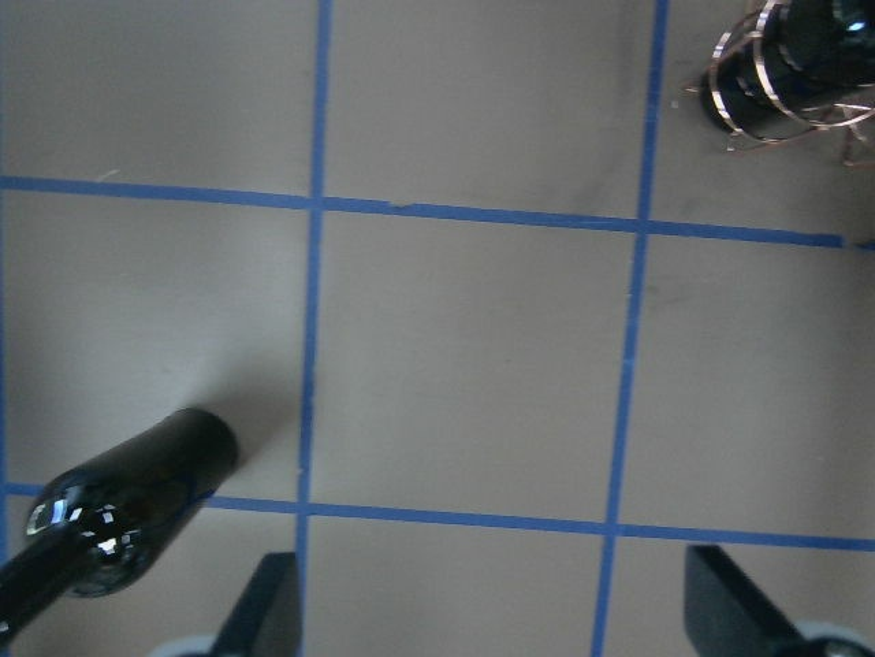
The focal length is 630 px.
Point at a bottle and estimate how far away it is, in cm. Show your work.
Location: (101, 520)
Endpoints: (76, 466), (136, 578)
Apparent span = sqrt((136 - 76)^2 + (578 - 466)^2) = 127 px
True span: about 7.1 cm
Depth = focal length * true span / apparent span = 630 * 7.1 / 127 = 35.2 cm
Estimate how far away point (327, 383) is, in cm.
49.0
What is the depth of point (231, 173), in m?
0.469
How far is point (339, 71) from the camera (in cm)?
46.0
